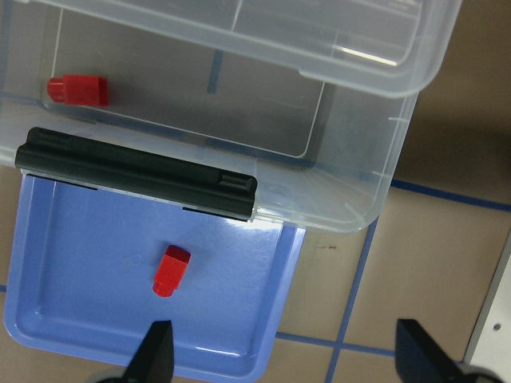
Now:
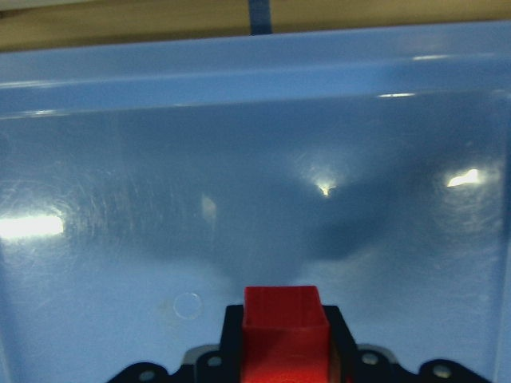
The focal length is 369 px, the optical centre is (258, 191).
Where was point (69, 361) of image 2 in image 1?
[72, 271]
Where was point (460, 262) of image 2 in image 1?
[251, 271]
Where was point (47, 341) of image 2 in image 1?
[65, 259]
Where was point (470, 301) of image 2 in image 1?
[252, 287]
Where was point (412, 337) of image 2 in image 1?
[226, 297]
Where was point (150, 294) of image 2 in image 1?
[120, 250]
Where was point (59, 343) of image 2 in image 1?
[71, 261]
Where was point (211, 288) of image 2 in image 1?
[148, 254]
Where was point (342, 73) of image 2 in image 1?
hidden
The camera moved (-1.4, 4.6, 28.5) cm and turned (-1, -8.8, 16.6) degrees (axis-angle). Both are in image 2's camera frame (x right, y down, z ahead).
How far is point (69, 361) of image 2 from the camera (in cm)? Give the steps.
Match in image 1: (72, 271)
Lens distortion: small
With the camera's turn undone = (72, 271) rotated by (1, 8.8, -16.6) degrees = (165, 299)
Parallax in x = 165 - 69 = 96 px
Pixels from centre = 165 - 258 = -93 px
Depth = (focal length · move right - pixels from centre · move ahead) / parallax = (369 · (-1.4) - (-93) · 28.5) / 96 = (-516.6 - (-2650.5)) / 96 = 2133.9 / 96 = 22.2 cm
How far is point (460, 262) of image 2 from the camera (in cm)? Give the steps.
Match in image 1: (251, 271)
Lens distortion: small
With the camera's turn undone = (251, 271) rotated by (1, 8.8, -16.6) degrees = (330, 256)
Parallax in x = 330 - 460 = -130 px
Pixels from centre = 330 - 258 = 72 px
Depth = (focal length · move right - pixels from centre · move ahead) / parallax = (369 · (-1.4) - 72 · 28.5) / (-130) = (-516.6 - 2052) / (-130) = -2568.6 / (-130) = 19.8 cm
